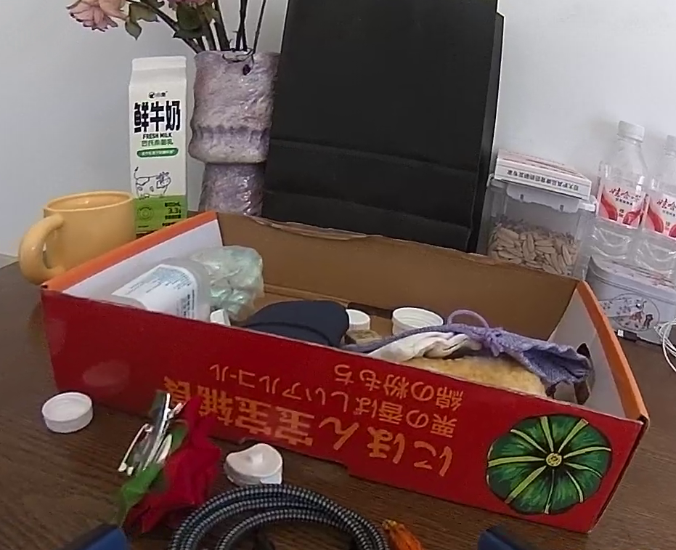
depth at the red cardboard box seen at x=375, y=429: 247 mm
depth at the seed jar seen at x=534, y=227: 561 mm
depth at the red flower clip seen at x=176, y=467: 201 mm
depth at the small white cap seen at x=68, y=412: 273 mm
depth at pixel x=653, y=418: 359 mm
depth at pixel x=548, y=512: 235 mm
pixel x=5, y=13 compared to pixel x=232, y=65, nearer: Pixel x=232, y=65
